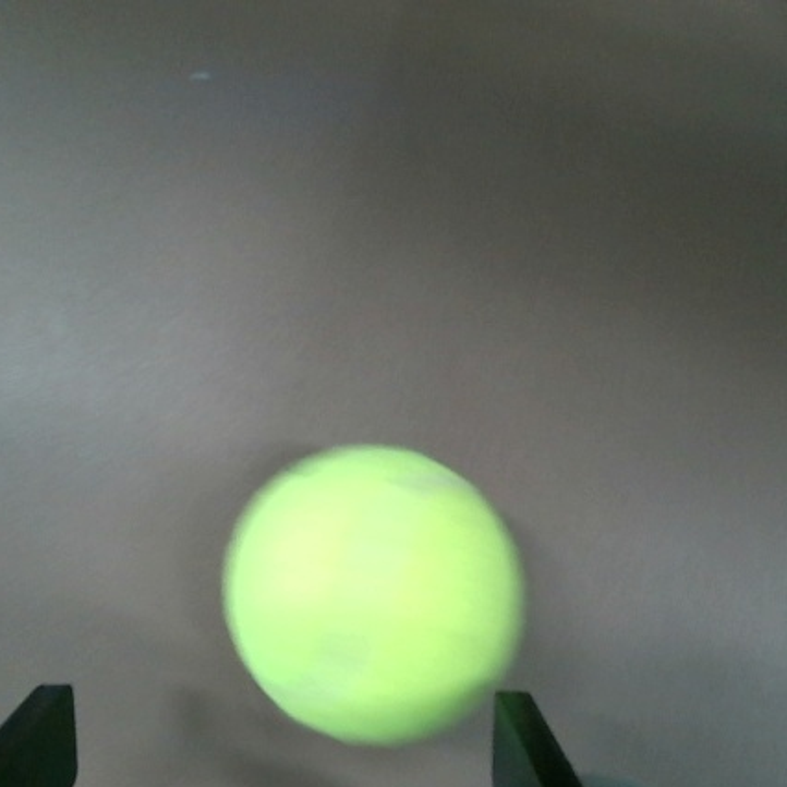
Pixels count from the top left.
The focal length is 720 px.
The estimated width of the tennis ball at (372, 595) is 0.07 metres.
